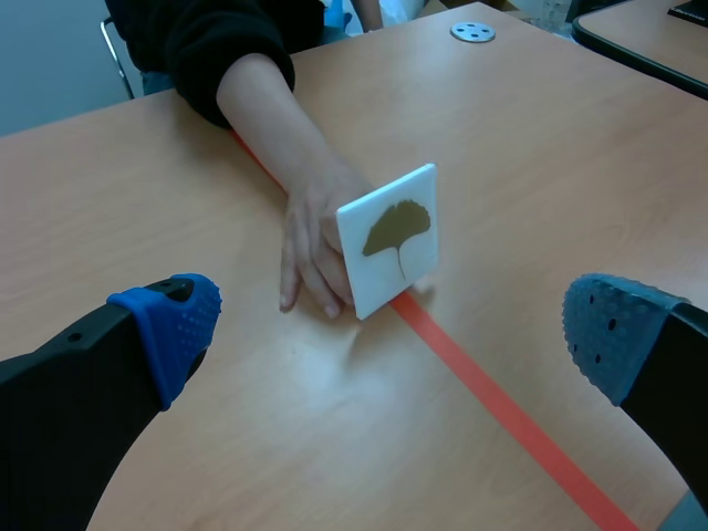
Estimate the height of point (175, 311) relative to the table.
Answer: 9.0 in
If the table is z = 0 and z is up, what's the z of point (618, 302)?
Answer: 9.3 in
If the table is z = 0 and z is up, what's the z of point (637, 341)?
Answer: 9.2 in
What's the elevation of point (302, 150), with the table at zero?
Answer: 2.5 in
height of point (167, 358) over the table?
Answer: 8.8 in
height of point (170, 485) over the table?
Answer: 0.0 in
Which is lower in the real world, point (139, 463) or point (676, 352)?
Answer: point (139, 463)
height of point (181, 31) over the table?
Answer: 4.3 in
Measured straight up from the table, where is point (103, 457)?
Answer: 8.9 in
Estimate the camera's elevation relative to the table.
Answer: 12.1 in
